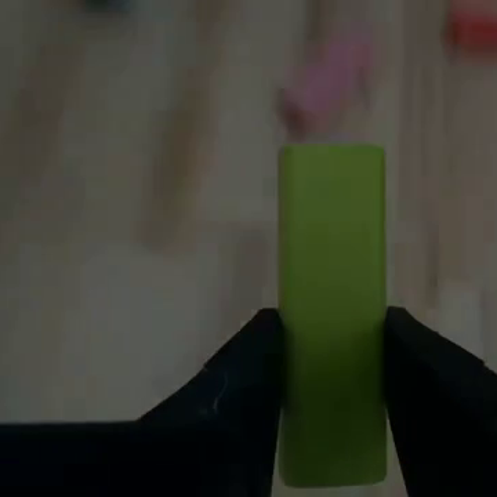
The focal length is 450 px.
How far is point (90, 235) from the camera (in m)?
0.240
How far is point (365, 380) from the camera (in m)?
0.102
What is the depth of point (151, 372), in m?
0.218
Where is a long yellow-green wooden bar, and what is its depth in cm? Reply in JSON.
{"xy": [333, 262], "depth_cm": 10.5}
